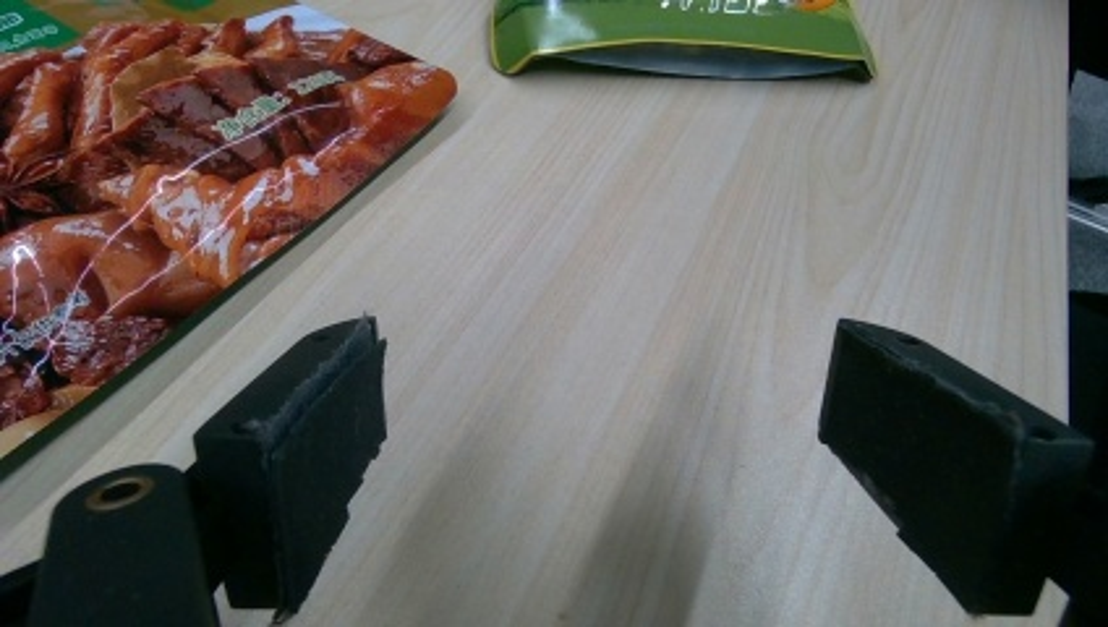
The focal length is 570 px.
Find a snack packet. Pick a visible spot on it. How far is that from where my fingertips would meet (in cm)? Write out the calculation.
Where the fingertips would meet: at (602, 351), depth ≈ 11.4 cm
Snack packet: at (693, 37), depth ≈ 19.1 cm
Ahead = object depth - fingertip depth = 19.1 - 11.4 = 7.7 cm
Right of the fingertips ≈ 3.8 cm
Down from the fingertips ≈ -10.1 cm
Total distance = √(ahead² + right² + down²) = √(7.7² + 3.8² + (-10.1)²) = 13.3 cm
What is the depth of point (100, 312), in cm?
12.5
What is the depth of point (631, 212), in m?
0.167
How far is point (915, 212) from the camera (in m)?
0.180
